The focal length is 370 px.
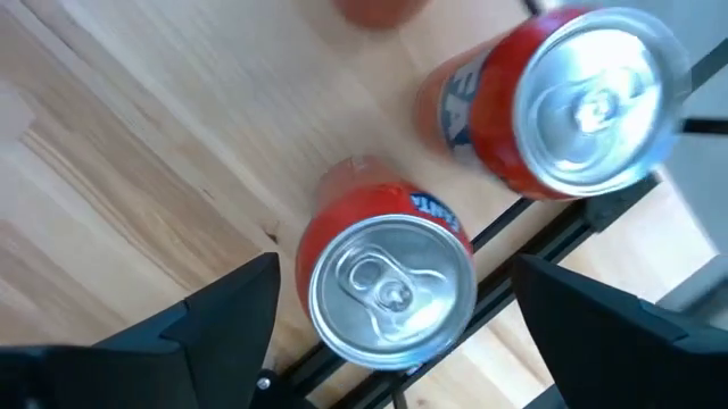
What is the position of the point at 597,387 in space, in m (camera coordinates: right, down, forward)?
(0.045, 0.036, 0.073)

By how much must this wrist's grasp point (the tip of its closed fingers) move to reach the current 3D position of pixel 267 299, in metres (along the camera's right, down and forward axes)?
(-0.037, 0.005, -0.016)

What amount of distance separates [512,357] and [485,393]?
0.133 feet

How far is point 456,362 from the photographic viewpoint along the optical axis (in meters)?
0.306

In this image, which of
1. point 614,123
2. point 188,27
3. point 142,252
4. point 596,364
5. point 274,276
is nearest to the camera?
point 596,364

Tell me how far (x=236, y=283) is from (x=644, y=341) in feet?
0.259

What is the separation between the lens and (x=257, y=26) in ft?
0.798

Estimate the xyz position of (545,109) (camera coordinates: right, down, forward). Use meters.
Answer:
(0.056, -0.031, 0.118)

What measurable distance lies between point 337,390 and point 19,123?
30.5cm

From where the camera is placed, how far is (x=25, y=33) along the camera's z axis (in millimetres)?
238

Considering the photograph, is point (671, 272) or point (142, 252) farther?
point (671, 272)

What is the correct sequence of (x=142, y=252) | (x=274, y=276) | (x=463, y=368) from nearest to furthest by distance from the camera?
(x=274, y=276) → (x=142, y=252) → (x=463, y=368)

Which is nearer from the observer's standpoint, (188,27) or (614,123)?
(614,123)

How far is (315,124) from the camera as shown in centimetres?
25.9

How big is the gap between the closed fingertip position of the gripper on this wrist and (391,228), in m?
0.015

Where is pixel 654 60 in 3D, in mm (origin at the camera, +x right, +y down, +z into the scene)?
(91, -46, 117)

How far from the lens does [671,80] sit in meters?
0.119

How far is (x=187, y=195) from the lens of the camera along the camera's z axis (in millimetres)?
271

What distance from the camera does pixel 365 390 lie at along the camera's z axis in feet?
1.004

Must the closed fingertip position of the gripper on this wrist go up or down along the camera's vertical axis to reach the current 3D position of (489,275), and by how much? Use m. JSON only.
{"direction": "down", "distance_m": 0.038}

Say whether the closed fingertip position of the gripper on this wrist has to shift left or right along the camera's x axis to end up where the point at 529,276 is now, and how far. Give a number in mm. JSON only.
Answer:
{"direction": "right", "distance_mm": 31}

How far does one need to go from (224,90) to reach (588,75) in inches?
8.51

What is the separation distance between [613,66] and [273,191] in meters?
0.223

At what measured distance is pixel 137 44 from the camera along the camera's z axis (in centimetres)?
24.5

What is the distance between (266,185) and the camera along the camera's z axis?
10.84 inches

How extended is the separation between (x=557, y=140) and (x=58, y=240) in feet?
1.084

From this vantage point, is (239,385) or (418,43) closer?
(239,385)
